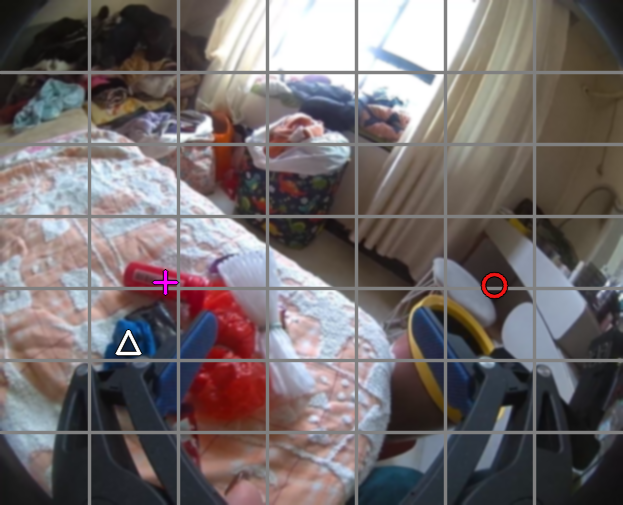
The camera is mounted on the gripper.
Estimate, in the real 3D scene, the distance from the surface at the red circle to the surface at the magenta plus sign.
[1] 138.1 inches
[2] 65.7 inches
2
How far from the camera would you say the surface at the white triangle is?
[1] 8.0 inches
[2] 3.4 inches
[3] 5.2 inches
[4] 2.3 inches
3
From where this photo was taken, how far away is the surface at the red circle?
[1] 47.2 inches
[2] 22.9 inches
1
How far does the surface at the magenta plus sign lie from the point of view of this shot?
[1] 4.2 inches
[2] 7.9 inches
2
